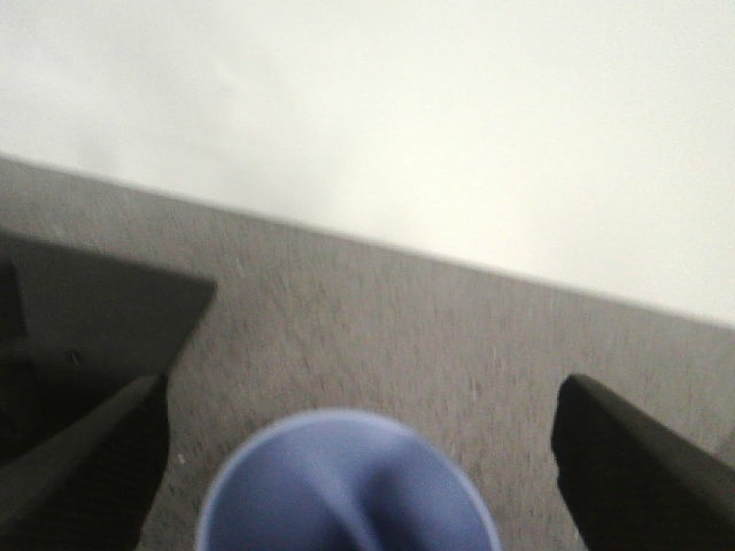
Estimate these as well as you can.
[INFO] forward gap from the fingertips along the gripper's pointing direction to the cup: 7.2 centimeters.
[INFO] horizontal and vertical fingertip correction for the cup: Left 0.9 centimeters, down 8.7 centimeters.
